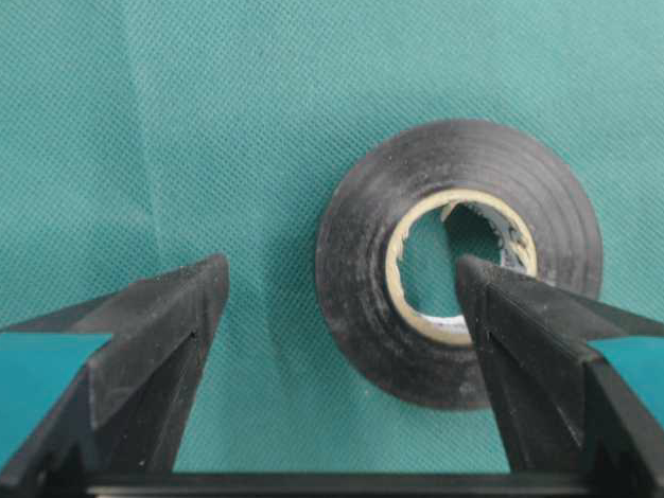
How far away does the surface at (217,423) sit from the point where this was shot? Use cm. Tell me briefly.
Along the camera's viewing axis, the surface at (217,423) is 17 centimetres out.
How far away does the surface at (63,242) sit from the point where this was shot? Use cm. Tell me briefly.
Along the camera's viewing axis, the surface at (63,242) is 17 centimetres out.
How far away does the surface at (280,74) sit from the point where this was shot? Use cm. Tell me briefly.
Along the camera's viewing axis, the surface at (280,74) is 17 centimetres out.
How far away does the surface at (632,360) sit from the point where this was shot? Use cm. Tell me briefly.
Along the camera's viewing axis, the surface at (632,360) is 9 centimetres out.
